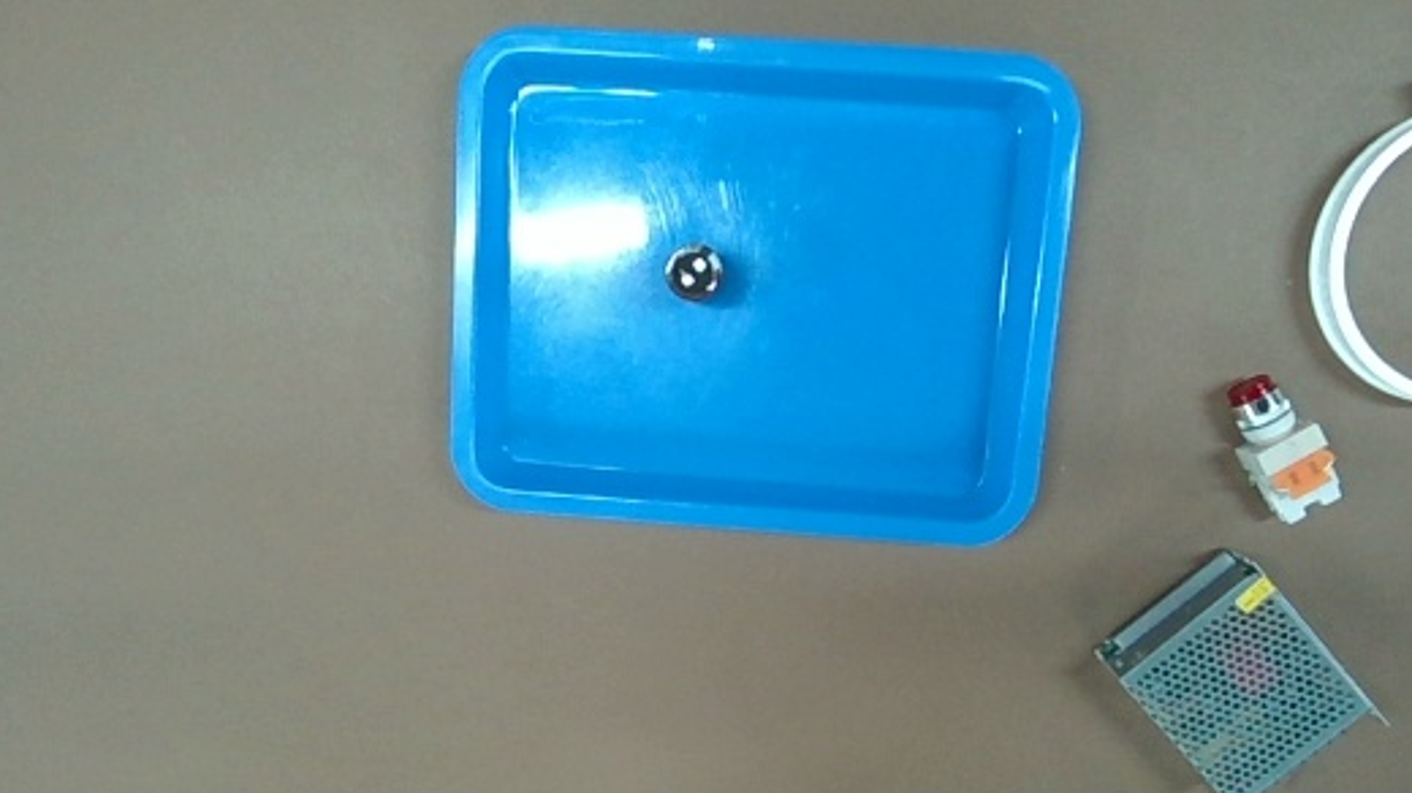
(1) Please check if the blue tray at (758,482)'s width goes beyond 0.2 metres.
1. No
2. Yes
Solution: 2
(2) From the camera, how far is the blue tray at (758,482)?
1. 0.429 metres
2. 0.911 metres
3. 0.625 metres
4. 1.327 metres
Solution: 3
